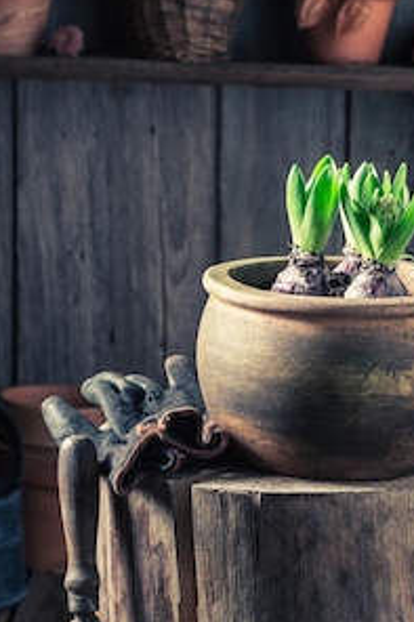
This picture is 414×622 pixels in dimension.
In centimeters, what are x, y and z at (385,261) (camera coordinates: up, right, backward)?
(6, 22, -247)

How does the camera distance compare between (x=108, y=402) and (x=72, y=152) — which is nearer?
(x=108, y=402)

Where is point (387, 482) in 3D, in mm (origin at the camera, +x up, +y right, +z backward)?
(-208, 220, -2420)

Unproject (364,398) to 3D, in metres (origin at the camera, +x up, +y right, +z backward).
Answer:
(-0.10, 0.19, -2.37)

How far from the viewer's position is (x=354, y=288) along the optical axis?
246 centimetres

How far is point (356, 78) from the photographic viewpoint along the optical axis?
3333mm

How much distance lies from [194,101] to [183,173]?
130mm

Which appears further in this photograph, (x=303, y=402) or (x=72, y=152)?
(x=72, y=152)

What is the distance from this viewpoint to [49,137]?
11.8 feet

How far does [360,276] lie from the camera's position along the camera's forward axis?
2474 millimetres

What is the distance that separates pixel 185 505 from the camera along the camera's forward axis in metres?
2.43

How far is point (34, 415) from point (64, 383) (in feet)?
0.67

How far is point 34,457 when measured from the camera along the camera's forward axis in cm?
349

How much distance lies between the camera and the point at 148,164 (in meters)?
3.58

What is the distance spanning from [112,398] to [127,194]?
3.26 ft

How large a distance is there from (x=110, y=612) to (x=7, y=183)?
1236 mm

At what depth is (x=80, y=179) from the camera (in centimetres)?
360

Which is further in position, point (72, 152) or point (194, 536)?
point (72, 152)

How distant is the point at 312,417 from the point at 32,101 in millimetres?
1374

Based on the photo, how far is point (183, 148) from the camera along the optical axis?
3.57 meters

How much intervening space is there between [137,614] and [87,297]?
46.8 inches
